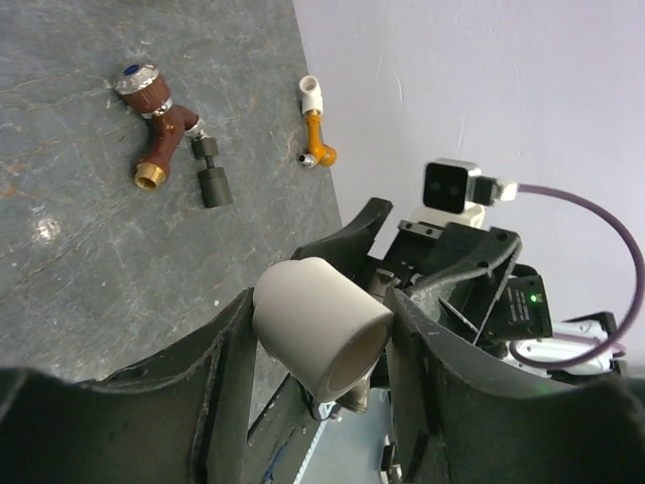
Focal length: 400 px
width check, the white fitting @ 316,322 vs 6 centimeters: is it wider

No

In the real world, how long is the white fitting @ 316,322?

I make the white fitting @ 316,322 about 4.5 centimeters.

